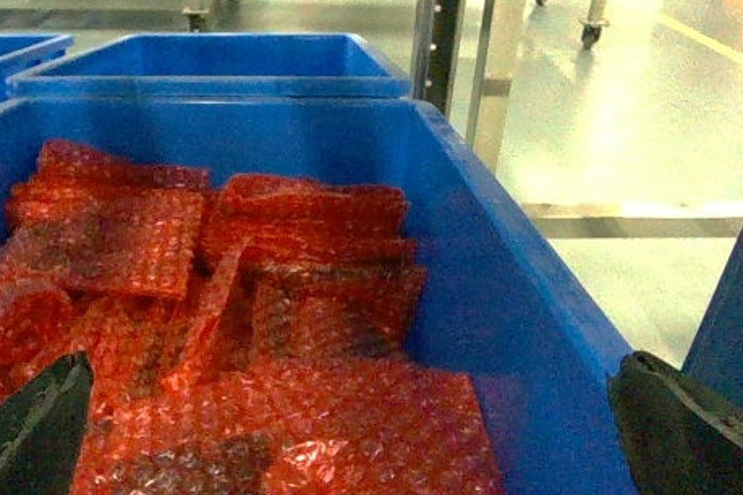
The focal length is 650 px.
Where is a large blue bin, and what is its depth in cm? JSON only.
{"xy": [274, 59], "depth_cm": 98.0}
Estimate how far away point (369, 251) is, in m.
0.45
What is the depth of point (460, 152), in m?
0.40
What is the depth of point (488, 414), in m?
0.28
